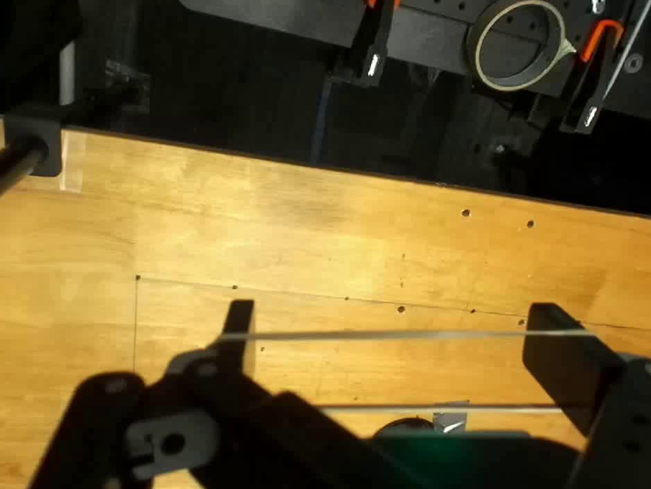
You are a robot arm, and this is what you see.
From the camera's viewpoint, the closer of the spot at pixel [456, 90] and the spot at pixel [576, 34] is the spot at pixel [576, 34].
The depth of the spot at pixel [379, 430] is 67.1 centimetres.
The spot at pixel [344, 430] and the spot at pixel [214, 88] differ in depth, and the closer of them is the spot at pixel [344, 430].
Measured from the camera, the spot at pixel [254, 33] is 113.8 centimetres away.
